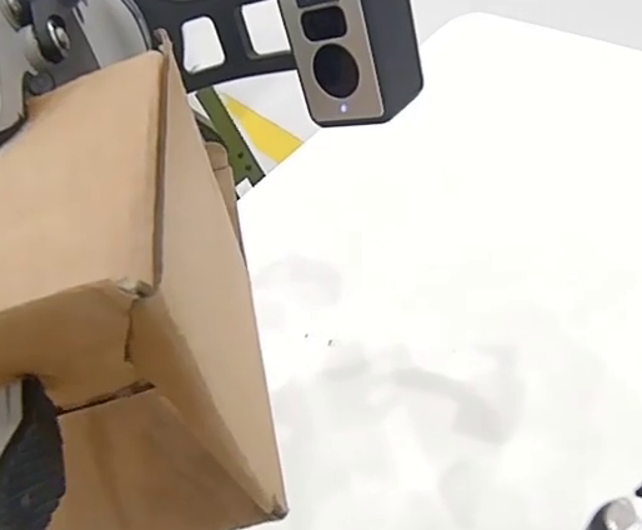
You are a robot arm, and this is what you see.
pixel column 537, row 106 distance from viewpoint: 508 mm.
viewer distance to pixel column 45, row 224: 104 mm.
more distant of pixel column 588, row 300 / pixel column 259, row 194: Pixel column 259, row 194.
